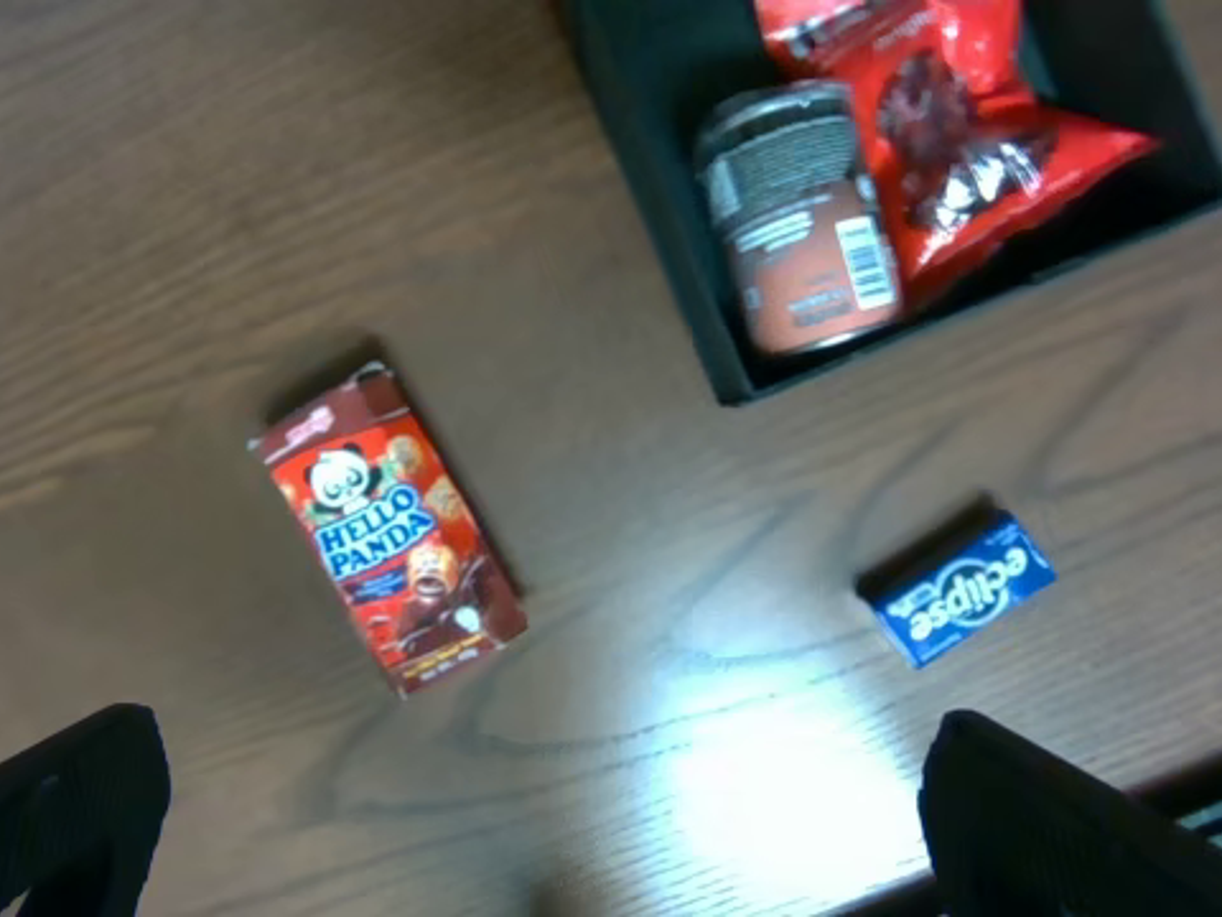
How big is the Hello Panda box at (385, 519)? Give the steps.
Real span: about 14.1 cm
Opposite edges: (318, 398), (465, 663)
Span in pixels = sqrt((465 - 318)^2 + (663 - 398)^2) = 303 px
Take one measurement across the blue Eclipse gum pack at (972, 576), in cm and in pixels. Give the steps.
Real span: about 7.5 cm
Opposite edges: (887, 630), (1030, 541)
Span in pixels = sqrt((1030 - 887)^2 + (630 - 541)^2) = 168 px
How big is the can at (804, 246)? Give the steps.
Real span: about 10.5 cm
Opposite edges: (763, 91), (830, 345)
Span in pixels = sqrt((830 - 763)^2 + (345 - 91)^2) = 263 px
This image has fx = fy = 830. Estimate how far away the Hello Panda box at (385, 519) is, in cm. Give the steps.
Depth = focal length * real span / span in pixels = 830 * 14.1 / 303 = 38.6 cm
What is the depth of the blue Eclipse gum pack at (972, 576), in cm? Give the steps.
Depth = focal length * real span / span in pixels = 830 * 7.5 / 168 = 37.1 cm
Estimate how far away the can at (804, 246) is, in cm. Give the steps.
Depth = focal length * real span / span in pixels = 830 * 10.5 / 263 = 33.1 cm
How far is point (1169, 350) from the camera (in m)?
0.385
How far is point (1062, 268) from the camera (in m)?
0.313
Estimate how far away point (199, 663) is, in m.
0.446
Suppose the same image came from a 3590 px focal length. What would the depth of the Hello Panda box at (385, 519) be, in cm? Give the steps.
Depth = focal length * real span / span in pixels = 3590 * 14.1 / 303 = 167.1 cm
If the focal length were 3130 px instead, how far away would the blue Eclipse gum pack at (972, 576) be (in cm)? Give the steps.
Depth = focal length * real span / span in pixels = 3130 * 7.5 / 168 = 139.7 cm
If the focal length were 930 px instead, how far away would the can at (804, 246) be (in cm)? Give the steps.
Depth = focal length * real span / span in pixels = 930 * 10.5 / 263 = 37.1 cm
